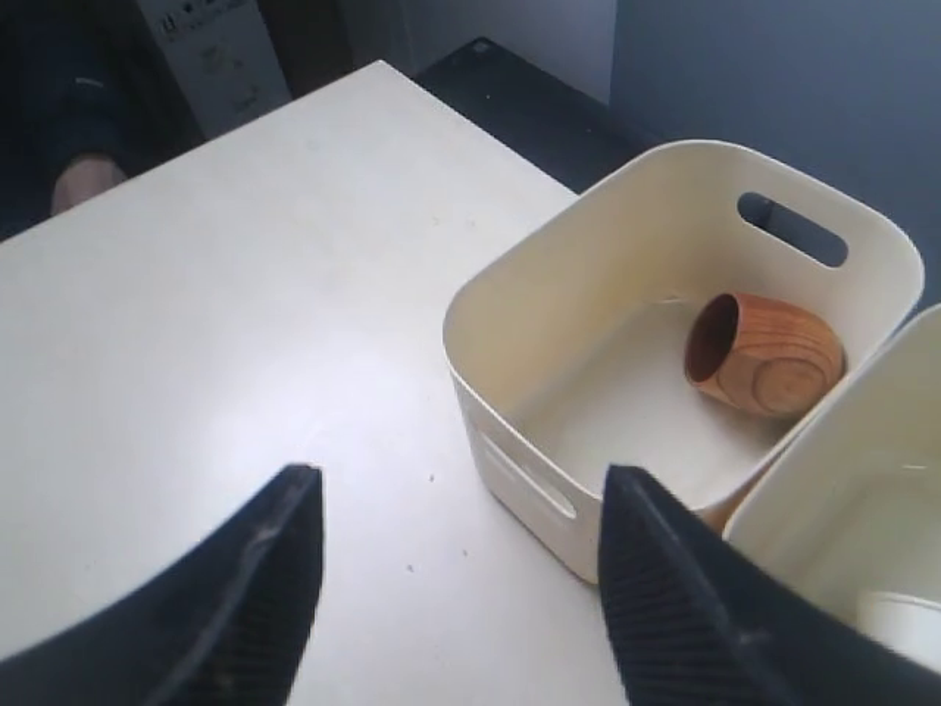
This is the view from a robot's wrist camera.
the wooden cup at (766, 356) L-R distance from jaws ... 18.0 centimetres right
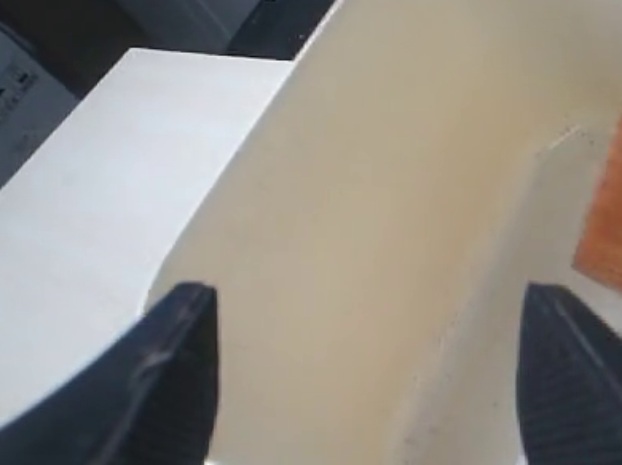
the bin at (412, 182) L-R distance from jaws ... 1.9 centimetres right
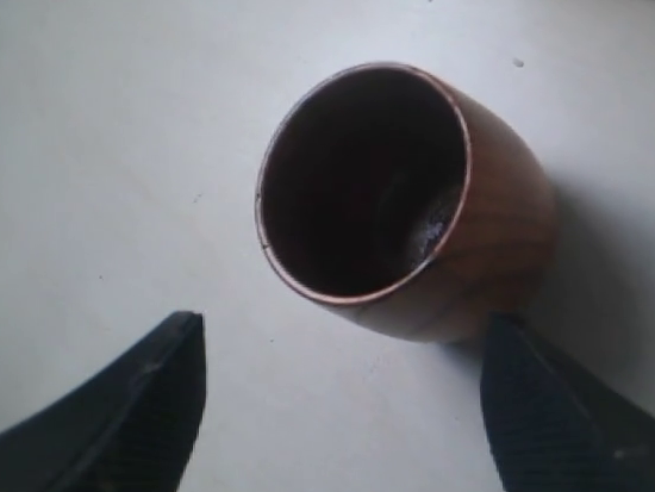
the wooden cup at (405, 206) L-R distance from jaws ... 2.2 centimetres right
